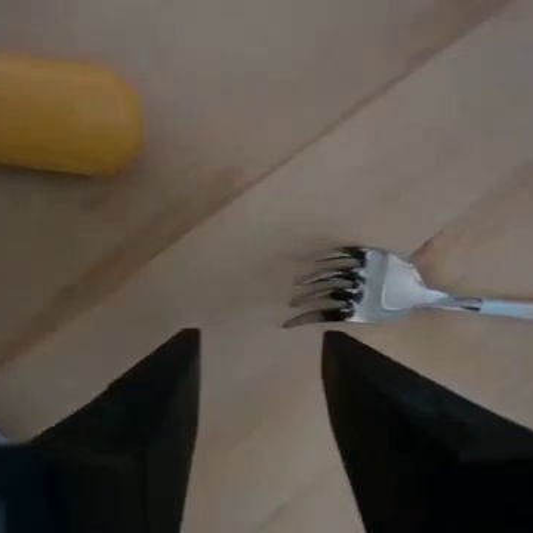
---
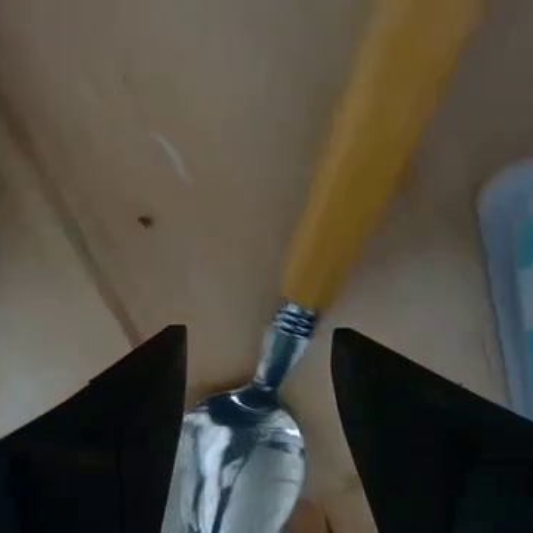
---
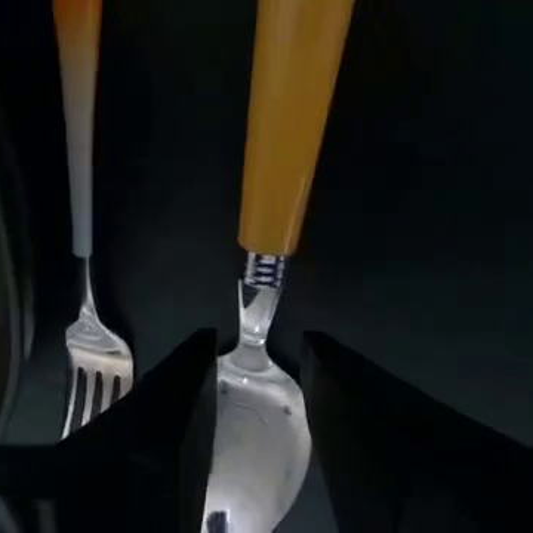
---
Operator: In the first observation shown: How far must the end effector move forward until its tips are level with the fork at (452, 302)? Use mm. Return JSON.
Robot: {"answer_mm": 67}
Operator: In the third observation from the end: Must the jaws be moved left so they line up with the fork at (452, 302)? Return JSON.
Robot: {"answer": false}
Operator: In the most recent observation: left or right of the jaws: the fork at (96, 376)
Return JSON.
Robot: {"answer": "left"}
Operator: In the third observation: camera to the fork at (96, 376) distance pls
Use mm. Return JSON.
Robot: {"answer_mm": 140}
